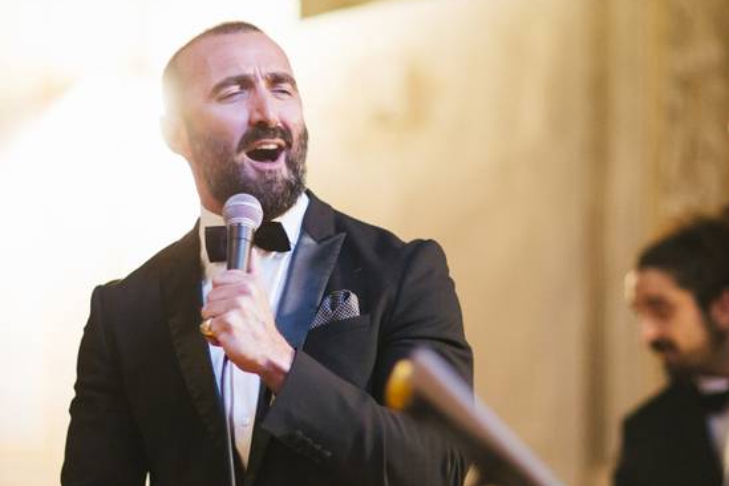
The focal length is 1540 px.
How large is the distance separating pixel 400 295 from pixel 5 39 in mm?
3292

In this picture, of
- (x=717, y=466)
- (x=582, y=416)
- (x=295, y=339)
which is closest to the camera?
(x=295, y=339)

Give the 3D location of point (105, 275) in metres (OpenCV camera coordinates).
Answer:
(-0.88, 0.11, 5.23)

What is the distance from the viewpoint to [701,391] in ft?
13.7

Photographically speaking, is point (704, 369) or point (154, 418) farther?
point (704, 369)

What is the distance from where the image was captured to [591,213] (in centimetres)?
512

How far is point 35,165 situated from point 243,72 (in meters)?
2.91

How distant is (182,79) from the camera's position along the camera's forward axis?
8.71 feet

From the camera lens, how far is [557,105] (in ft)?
17.0

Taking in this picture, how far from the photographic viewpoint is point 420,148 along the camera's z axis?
203 inches

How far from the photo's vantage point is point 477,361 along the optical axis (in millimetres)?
5061

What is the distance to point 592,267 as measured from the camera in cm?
509

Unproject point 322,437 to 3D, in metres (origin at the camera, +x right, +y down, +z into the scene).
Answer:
(-0.06, 0.27, 2.16)

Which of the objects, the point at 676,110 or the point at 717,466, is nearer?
the point at 717,466

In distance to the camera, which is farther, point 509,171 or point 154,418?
point 509,171

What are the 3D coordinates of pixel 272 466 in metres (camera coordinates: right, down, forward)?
(-0.14, 0.34, 2.32)

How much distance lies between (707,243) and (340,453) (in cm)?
227

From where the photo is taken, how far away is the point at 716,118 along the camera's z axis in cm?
502

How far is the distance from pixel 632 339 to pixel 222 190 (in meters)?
2.72

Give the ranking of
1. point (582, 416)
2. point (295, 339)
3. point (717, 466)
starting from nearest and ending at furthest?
1. point (295, 339)
2. point (717, 466)
3. point (582, 416)

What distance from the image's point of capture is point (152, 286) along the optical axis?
2562 millimetres

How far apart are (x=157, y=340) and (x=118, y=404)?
0.13 meters

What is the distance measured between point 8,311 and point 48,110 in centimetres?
70
